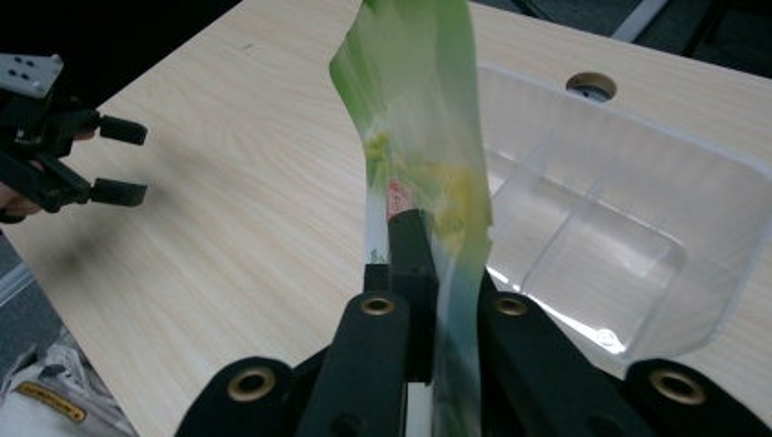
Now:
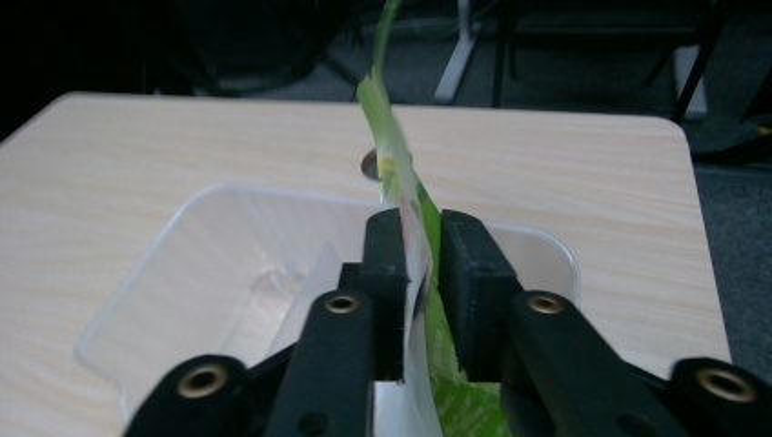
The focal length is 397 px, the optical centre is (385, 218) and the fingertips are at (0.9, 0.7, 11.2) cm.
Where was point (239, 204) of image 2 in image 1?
[487, 83]
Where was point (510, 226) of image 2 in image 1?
[727, 153]
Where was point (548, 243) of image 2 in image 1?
[756, 177]
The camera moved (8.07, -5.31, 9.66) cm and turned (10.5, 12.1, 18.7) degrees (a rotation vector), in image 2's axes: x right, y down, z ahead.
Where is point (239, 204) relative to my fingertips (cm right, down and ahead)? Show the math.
Match in image 1: (487, 83)
Lens distortion: small
Without the rotation = (487, 83) rotated by (-10.5, -12.1, -18.7) degrees = (366, 151)
Shift in x = 366 - 239 = 127 px
Pixels from centre = 366 - 385 = -19 px
Depth = (focal length × move right - pixels from centre × move ahead) / shift = (397 × 8.07 - (-19) × 9.66) / 127 = (3203.79 - (-183.54)) / 127 = 3387.33 / 127 = 26.7 cm
Right of the camera = (x - centre x) × depth / focal length = (239 - 385) × 26.7 / 397 = -9.8 cm
Down from the camera = (y - centre y) × depth / focal length = (204 - 218) × 26.7 / 397 = -0.9 cm
From the fingertips = (right, down, depth) - fingertips = (-9.8, -0.9, 26.7) - (0.9, 0.7, 11.2) = (-10.7, -1.6, 15.5) cm
Between the fingers? no
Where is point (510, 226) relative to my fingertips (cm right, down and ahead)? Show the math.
Match in image 1: (727, 153)
Lens distortion: small
Without the rotation = (727, 153) rotated by (-10.5, -12.1, -18.7) degrees = (575, 152)
Shift in y = 152 - 226 = -74 px
Pixels from centre = 152 - 218 = -66 px
Depth = (focal length × move down - pixels from centre × move ahead) / shift = (397 × (-5.31) - (-66) × 9.66) / (-74) = (-2108.07 - (-637.56)) / (-74) = -1470.51 / (-74) = 19.9 cm
Right of the camera = (x - centre x) × depth / focal length = (510 - 385) × 19.9 / 397 = 6.3 cm
Down from the camera = (y - centre y) × depth / focal length = (226 - 218) × 19.9 / 397 = 0.4 cm
From the fingertips = (right, down, depth) - fingertips = (6.3, 0.4, 19.9) - (0.9, 0.7, 11.2) = (5.4, -0.3, 8.7) cm
Between the fingers? no
